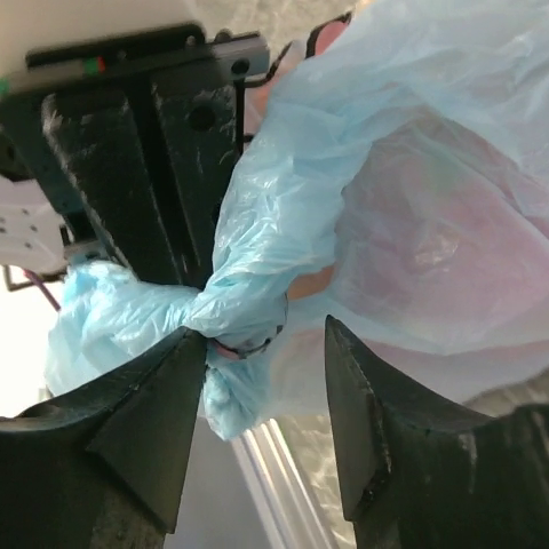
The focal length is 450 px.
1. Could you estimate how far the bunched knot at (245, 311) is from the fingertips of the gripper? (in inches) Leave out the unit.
0.8
